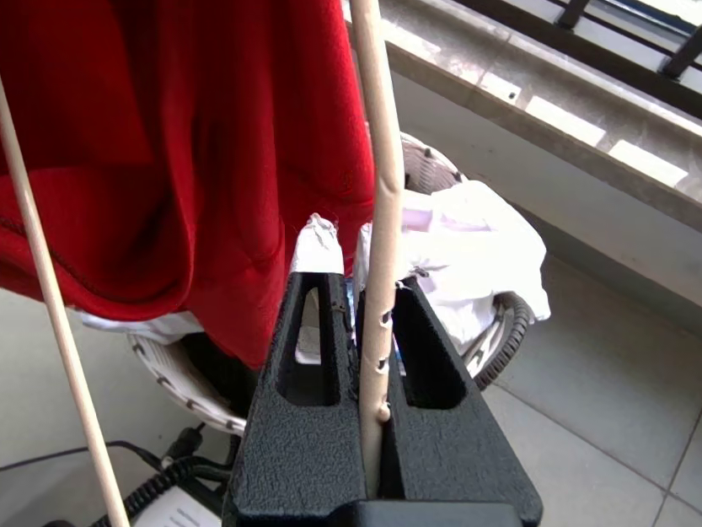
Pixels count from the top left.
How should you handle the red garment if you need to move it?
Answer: Pinch a fold and lift gently
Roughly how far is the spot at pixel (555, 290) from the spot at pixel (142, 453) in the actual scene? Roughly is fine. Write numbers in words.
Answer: sixty-six centimetres
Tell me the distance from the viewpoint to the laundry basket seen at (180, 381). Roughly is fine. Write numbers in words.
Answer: fifty-two centimetres
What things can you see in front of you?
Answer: Red cloth, white cloth, basket, thin rods, cables, railing
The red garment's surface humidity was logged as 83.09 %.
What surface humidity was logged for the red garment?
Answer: 83.09 %
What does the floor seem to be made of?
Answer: Tiles
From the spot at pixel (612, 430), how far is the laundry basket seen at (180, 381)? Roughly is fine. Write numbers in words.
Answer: sixty-four centimetres
